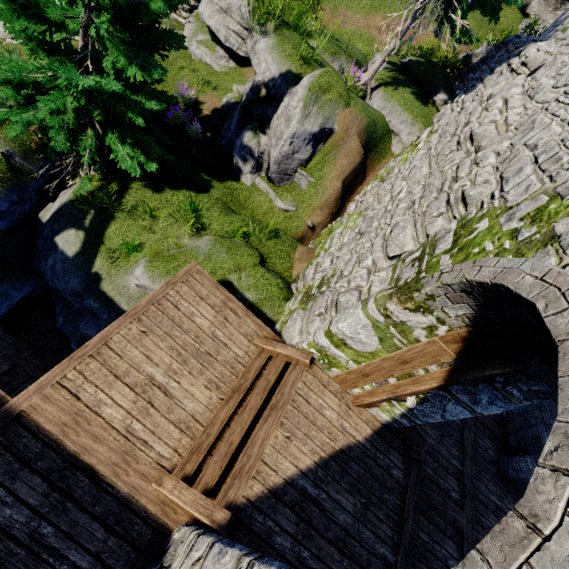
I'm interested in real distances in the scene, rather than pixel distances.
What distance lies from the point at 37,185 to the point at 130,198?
102 inches

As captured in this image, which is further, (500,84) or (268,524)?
(500,84)

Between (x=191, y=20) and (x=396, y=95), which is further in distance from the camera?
(x=191, y=20)

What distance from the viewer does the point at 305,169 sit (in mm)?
8359

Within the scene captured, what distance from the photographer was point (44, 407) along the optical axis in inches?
134

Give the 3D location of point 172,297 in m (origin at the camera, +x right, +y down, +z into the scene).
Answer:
(-1.95, 0.22, 4.93)

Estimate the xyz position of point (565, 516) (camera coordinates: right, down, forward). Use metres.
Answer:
(1.11, 0.92, 1.12)

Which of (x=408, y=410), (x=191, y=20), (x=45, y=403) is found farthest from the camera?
(x=191, y=20)

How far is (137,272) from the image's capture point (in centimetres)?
666

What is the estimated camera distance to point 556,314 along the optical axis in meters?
1.79

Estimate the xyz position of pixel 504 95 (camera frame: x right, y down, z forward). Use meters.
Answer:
(5.02, -4.31, 6.49)

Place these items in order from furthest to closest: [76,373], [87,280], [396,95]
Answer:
[396,95]
[87,280]
[76,373]

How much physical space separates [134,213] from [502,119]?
8589 millimetres

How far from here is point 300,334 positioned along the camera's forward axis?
220 inches

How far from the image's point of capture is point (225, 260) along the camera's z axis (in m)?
6.95

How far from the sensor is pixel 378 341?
4.23 m

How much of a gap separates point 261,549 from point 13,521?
266 centimetres

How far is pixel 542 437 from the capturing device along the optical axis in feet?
24.7

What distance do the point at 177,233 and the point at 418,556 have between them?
27.4 feet

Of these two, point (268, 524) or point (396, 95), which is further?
point (396, 95)

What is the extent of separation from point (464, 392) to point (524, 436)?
6183 mm

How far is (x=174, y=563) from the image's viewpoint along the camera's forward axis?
3.04 metres

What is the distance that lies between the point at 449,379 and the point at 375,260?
248cm
